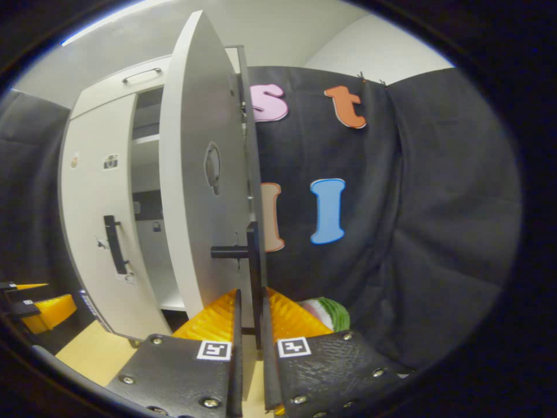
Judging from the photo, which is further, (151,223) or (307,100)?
(307,100)

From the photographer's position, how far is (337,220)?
0.633 metres

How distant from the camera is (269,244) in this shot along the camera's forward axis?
24.38 inches

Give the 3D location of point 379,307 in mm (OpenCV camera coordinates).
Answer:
(457, 456, 600)

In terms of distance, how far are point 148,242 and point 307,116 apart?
0.708m

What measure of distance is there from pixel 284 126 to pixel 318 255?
1.706ft

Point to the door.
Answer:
[198, 191]

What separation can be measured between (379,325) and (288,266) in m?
0.538

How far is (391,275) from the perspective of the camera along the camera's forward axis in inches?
23.18

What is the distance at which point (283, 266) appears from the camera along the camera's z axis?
640mm

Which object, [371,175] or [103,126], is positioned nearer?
[103,126]

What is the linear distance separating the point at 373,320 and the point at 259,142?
942mm

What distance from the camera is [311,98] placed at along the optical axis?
57.9cm

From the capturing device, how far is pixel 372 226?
24.49 inches

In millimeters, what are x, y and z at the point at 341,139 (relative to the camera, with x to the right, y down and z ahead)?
(235, -280, 601)

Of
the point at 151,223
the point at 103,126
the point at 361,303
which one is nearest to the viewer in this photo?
the point at 103,126

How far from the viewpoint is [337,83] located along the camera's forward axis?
1.894 ft

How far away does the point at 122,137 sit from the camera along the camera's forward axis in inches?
8.34
